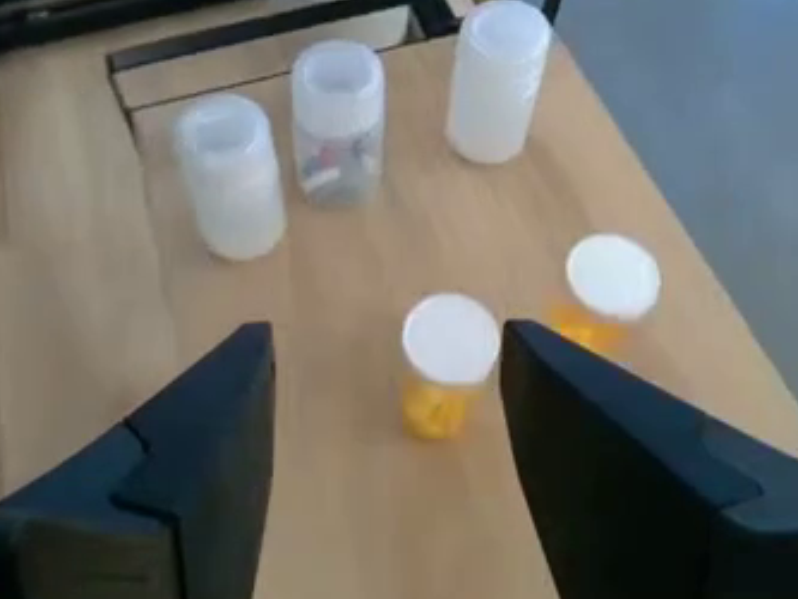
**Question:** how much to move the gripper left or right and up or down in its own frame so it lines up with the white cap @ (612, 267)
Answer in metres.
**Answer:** Right by 0.071 m, down by 0.035 m.

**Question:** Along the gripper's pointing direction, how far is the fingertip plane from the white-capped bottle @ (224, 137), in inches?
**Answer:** About 6.2 in.

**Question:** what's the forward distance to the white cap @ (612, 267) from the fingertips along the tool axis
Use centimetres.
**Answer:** About 10.7 cm.

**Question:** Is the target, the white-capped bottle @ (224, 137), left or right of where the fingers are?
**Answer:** Left.

